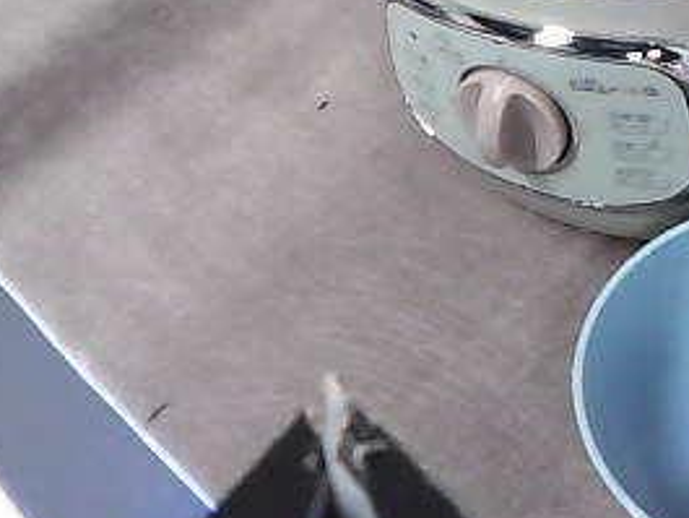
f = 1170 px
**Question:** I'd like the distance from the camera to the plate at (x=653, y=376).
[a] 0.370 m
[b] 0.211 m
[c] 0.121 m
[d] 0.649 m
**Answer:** [a]

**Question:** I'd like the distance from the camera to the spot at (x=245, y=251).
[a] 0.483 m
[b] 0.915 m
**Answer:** [a]

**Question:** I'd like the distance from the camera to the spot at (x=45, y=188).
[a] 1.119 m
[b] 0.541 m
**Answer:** [b]

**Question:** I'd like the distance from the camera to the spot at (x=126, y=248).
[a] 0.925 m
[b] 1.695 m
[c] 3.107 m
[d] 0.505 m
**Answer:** [d]

